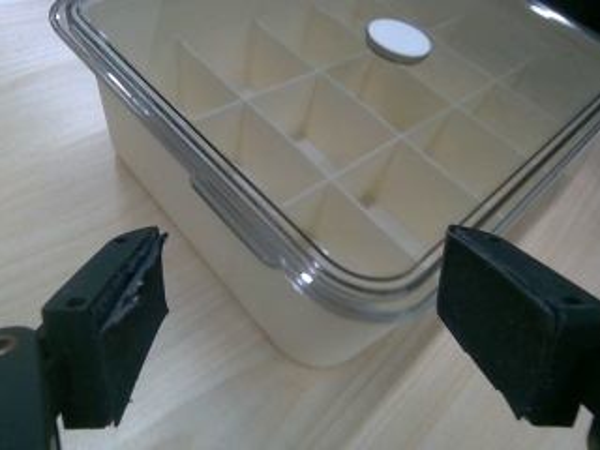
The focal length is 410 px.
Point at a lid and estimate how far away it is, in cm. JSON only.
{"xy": [349, 149], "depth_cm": 24.8}
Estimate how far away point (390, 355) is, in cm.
19.8
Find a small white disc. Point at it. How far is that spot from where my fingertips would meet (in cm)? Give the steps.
Where the fingertips would meet: at (297, 252), depth ≈ 11.4 cm
Small white disc: at (398, 42), depth ≈ 21.4 cm
Forward = object depth − fingertip depth = 21.4 − 11.4 = 10.0 cm
Right of the fingertips ≈ 6.2 cm
Down from the fingertips ≈ -10.4 cm
Distance = √(forward² + right² + down²) = √(10.0² + 6.2² + (-10.4)²) = 15.7 cm
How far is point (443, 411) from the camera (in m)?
0.187
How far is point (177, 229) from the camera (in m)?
0.216
